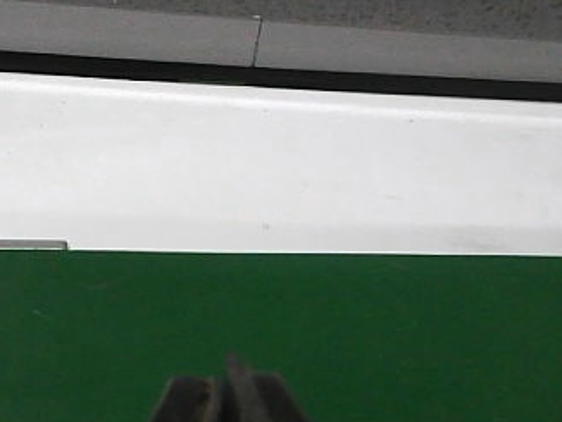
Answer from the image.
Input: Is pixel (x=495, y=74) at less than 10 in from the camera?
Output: No.
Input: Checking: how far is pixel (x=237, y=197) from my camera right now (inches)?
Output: 19.3 in.
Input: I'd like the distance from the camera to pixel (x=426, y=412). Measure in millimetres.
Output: 344 mm.
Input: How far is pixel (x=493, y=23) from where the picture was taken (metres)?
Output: 0.527 m.
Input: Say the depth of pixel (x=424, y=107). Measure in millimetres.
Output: 570 mm.
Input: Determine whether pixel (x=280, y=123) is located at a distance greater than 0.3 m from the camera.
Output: Yes.
